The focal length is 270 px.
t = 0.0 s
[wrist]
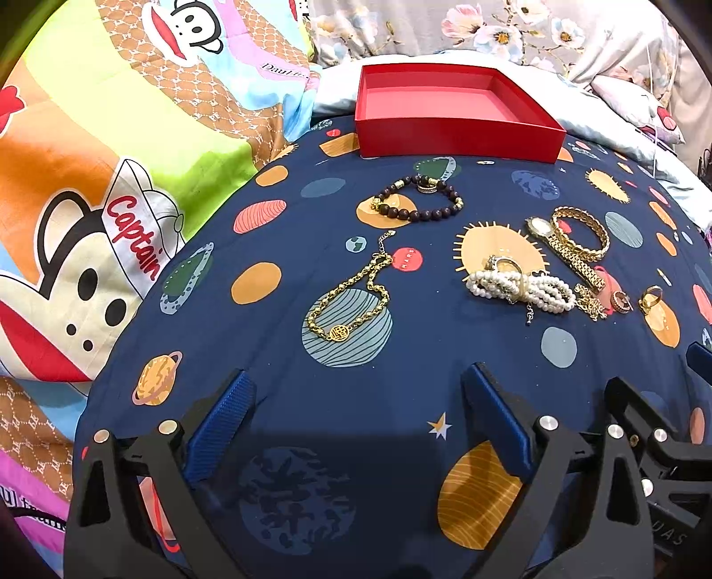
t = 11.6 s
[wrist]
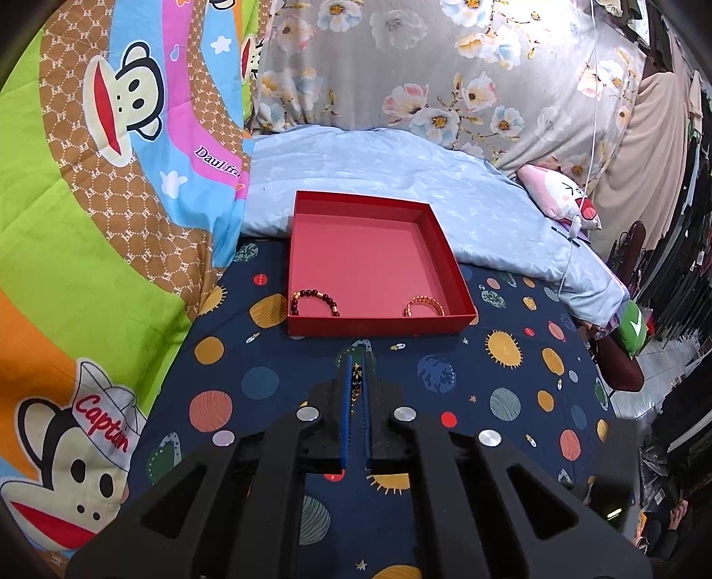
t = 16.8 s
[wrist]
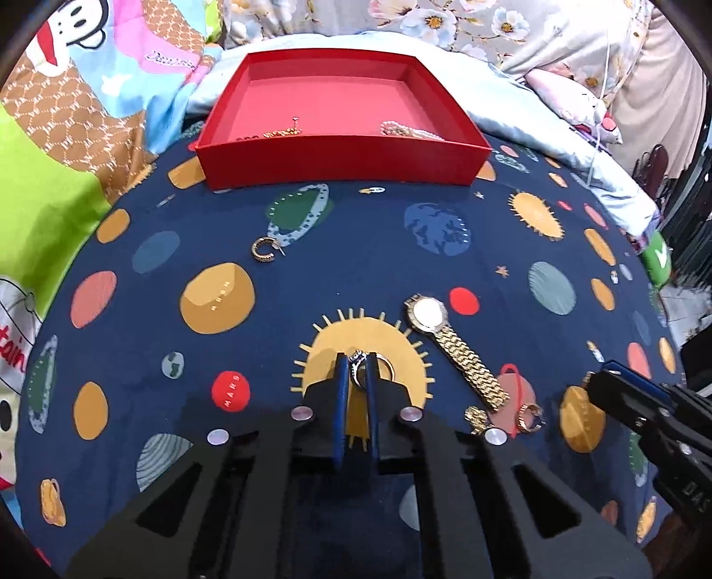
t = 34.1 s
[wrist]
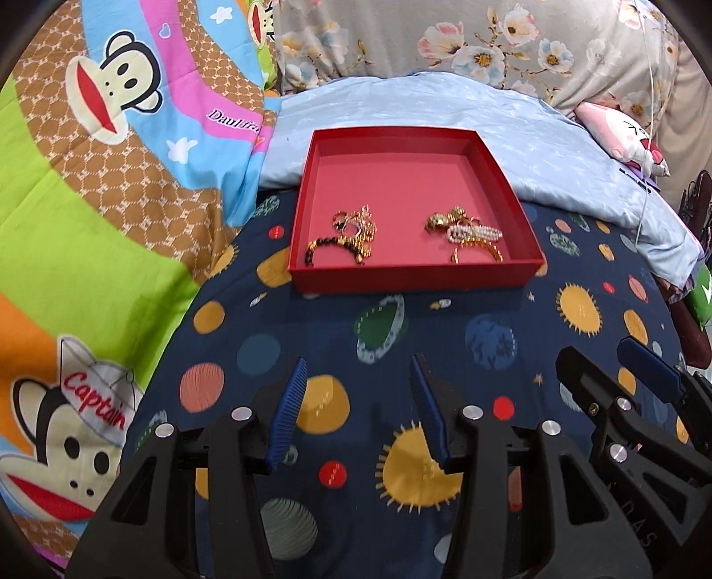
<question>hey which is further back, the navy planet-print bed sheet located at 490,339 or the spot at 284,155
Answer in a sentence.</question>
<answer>In this photo, of the navy planet-print bed sheet located at 490,339 and the spot at 284,155, the more distant one is the spot at 284,155.</answer>
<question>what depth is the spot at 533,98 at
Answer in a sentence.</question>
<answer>The spot at 533,98 lies at roughly 748mm from the camera.</answer>
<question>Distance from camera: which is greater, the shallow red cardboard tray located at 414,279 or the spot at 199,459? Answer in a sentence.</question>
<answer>Measured from the camera, the farther of the shallow red cardboard tray located at 414,279 and the spot at 199,459 is the shallow red cardboard tray located at 414,279.</answer>
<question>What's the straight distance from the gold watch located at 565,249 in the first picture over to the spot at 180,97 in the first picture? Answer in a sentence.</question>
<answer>Going straight from the gold watch located at 565,249 in the first picture to the spot at 180,97 in the first picture covers 442mm.</answer>
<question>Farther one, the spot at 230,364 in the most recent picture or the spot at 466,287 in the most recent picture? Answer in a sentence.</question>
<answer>Comparing how far the spot at 230,364 in the most recent picture and the spot at 466,287 in the most recent picture are from the camera, the farther is the spot at 466,287 in the most recent picture.</answer>
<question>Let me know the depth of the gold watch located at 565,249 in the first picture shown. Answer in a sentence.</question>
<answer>The gold watch located at 565,249 in the first picture shown appears at a camera distance of 152mm.</answer>
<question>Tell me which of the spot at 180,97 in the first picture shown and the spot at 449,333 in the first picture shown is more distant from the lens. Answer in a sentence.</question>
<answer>Measured from the camera, the farther of the spot at 180,97 in the first picture shown and the spot at 449,333 in the first picture shown is the spot at 180,97 in the first picture shown.</answer>
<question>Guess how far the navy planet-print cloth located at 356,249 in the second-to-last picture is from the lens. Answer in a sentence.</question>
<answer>The range from the camera to the navy planet-print cloth located at 356,249 in the second-to-last picture is 171mm.</answer>
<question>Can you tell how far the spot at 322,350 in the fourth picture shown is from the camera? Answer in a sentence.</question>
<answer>The spot at 322,350 in the fourth picture shown sits 225mm from the camera.</answer>
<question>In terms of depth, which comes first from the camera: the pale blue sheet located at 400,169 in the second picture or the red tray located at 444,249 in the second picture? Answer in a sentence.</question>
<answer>Looking at the pale blue sheet located at 400,169 in the second picture and the red tray located at 444,249 in the second picture, what sits nearer the lens is the red tray.</answer>
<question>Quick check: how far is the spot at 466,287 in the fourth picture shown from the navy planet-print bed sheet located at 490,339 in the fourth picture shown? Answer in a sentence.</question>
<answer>The vector from the spot at 466,287 in the fourth picture shown to the navy planet-print bed sheet located at 490,339 in the fourth picture shown has a length of 57mm.</answer>
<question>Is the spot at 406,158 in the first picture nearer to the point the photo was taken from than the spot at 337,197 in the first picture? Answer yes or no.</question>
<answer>no</answer>
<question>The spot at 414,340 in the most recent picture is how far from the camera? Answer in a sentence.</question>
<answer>The range from the camera to the spot at 414,340 in the most recent picture is 226mm.</answer>
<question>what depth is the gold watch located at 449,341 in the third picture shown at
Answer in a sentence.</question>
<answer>The camera sees the gold watch located at 449,341 in the third picture shown at a depth of 139mm.</answer>
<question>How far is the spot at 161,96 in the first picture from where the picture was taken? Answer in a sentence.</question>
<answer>The range from the camera to the spot at 161,96 in the first picture is 205mm.</answer>
